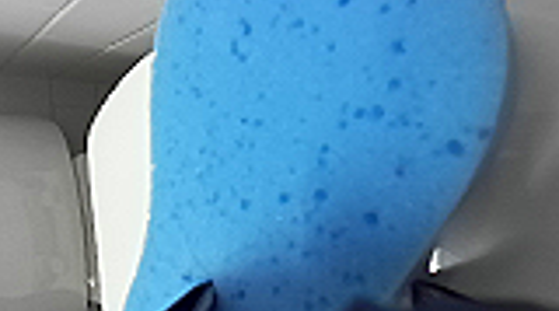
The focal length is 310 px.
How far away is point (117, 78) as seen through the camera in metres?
0.552

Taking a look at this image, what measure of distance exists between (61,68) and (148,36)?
8.59 inches

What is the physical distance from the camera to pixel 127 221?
0.899 feet

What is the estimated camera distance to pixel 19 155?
0.384 m

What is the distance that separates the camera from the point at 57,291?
399 millimetres

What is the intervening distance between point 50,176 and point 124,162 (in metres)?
0.220

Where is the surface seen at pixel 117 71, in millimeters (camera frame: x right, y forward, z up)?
(-275, 501, 142)

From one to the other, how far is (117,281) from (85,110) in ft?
1.324

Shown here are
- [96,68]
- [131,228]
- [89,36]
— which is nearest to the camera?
[131,228]

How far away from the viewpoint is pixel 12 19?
290mm

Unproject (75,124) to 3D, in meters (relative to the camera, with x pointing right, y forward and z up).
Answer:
(-0.385, 0.554, 0.059)

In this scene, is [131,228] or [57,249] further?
[57,249]

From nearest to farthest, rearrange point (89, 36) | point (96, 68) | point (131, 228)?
point (131, 228) → point (89, 36) → point (96, 68)

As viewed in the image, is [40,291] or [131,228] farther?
[40,291]

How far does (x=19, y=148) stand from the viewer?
387 mm

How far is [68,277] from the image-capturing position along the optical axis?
1.336 feet

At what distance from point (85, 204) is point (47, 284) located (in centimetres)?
11.3

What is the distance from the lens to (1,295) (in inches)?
13.93

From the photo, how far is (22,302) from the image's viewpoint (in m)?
0.370

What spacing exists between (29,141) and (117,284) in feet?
0.841

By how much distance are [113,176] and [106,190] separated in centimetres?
2.3

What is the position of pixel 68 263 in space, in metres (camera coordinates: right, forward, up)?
(-0.294, 0.407, -0.151)

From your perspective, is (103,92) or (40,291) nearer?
(40,291)
